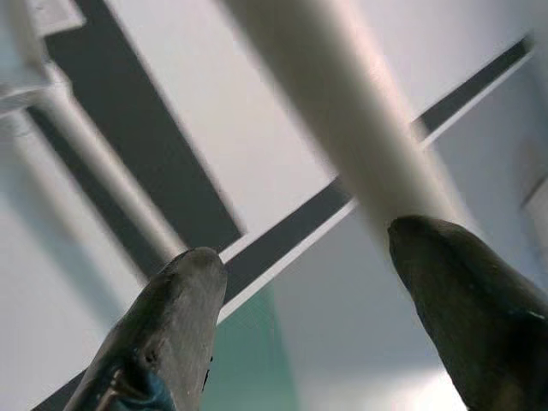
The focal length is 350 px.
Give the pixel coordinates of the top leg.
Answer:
(342, 112)

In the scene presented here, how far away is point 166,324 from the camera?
63mm

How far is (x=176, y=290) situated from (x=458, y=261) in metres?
0.057

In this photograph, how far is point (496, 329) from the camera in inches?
2.37

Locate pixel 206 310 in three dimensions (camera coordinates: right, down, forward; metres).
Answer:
(-0.016, 0.027, 0.085)

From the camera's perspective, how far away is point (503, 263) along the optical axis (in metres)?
0.069

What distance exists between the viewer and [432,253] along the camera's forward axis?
77 mm

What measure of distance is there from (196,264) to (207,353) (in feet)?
0.079

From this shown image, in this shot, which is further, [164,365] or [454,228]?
[454,228]

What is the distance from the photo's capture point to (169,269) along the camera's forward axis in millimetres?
82

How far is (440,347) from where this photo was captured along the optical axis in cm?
7.9

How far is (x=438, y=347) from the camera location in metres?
0.081

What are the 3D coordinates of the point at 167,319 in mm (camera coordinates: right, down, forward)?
(-20, 22, 64)

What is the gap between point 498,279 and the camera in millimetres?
63

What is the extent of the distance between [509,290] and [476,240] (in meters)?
0.016
